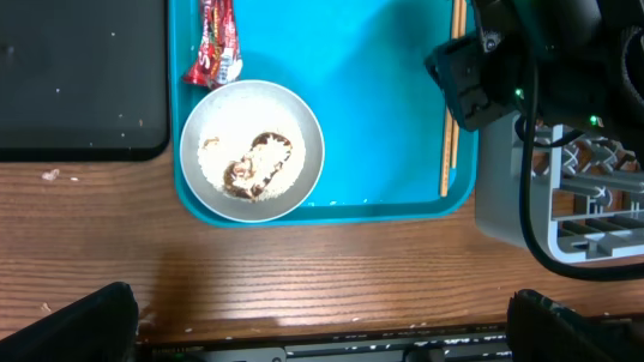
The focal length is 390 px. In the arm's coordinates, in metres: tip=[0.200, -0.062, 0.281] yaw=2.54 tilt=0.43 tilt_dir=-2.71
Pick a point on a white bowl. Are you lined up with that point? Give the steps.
White bowl: pixel (252, 150)
Spot straight below the gripper: (255, 178)
Error right in the picture ≈ -0.003 m
Error up in the picture ≈ 0.025 m
Picture right, in the arm's axes = (cos(yaw), sin(yaw)) = (cos(2.54), sin(2.54)) = (-0.824, 0.566)
Picture up, in the arm's axes = (-sin(yaw), cos(yaw)) = (-0.566, -0.824)
Move = error right · picture right + error up · picture up = -0.003 · (-0.824, 0.566) + 0.025 · (-0.566, -0.824) = (-0.012, -0.022) m
New position = tip + move = (0.200, -0.062) + (-0.012, -0.022) = (0.188, -0.084) m
Length of the move = √((-0.012)² + (-0.022)²) = 0.025 m
Lined up (within 0.02 m)? 0.025 ≥ 0.02, so no
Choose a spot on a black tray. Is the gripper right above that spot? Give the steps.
Black tray: pixel (53, 52)
Spot straight below the gripper: (255, 178)
Error right in the picture ≈ -0.168 m
Error up in the picture ≈ 0.107 m
Picture right, in the arm's axes = (cos(yaw), sin(yaw)) = (cos(2.54), sin(2.54)) = (-0.824, 0.566)
Picture up, in the arm's axes = (-sin(yaw), cos(yaw)) = (-0.566, -0.824)
Move = error right · picture right + error up · picture up = -0.168 · (-0.824, 0.566) + 0.107 · (-0.566, -0.824) = (0.078, -0.183) m
New position = tip + move = (0.200, -0.062) + (0.078, -0.183) = (0.278, -0.245) m
Length of the move = √(0.078² + (-0.183)²) = 0.199 m
Lined up (within 0.02 m)? 0.199 ≥ 0.02, so no
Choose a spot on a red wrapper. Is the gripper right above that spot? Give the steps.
Red wrapper: pixel (214, 16)
Spot straight below the gripper: (255, 178)
Error right in the picture ≈ -0.034 m
Error up in the picture ≈ 0.136 m
Picture right, in the arm's axes = (cos(yaw), sin(yaw)) = (cos(2.54), sin(2.54)) = (-0.824, 0.566)
Picture up, in the arm's axes = (-sin(yaw), cos(yaw)) = (-0.566, -0.824)
Move = error right · picture right + error up · picture up = -0.034 · (-0.824, 0.566) + 0.136 · (-0.566, -0.824) = (-0.049, -0.131) m
New position = tip + move = (0.200, -0.062) + (-0.049, -0.131) = (0.151, -0.193) m
Length of the move = √((-0.049)² + (-0.131)²) = 0.140 m
Lined up (within 0.02 m)? 0.140 ≥ 0.02, so no
